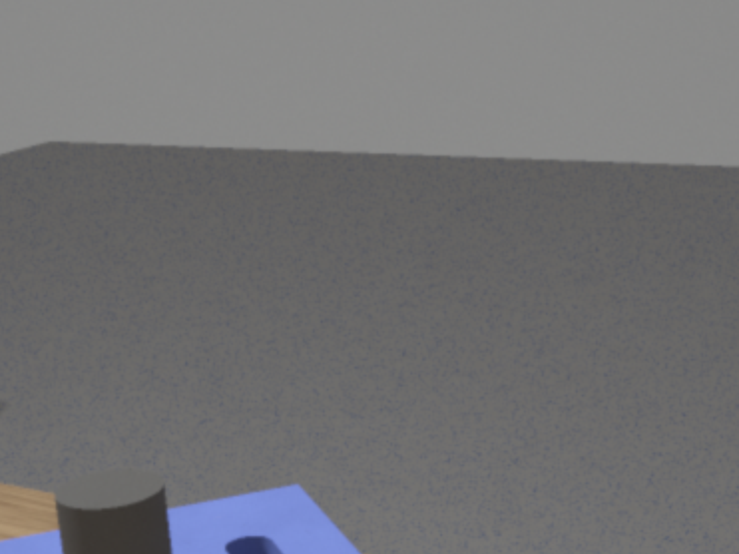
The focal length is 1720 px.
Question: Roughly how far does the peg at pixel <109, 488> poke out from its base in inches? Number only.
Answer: 2

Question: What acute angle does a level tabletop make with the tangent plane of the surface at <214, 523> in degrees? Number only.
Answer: 0

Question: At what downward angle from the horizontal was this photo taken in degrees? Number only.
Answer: 14

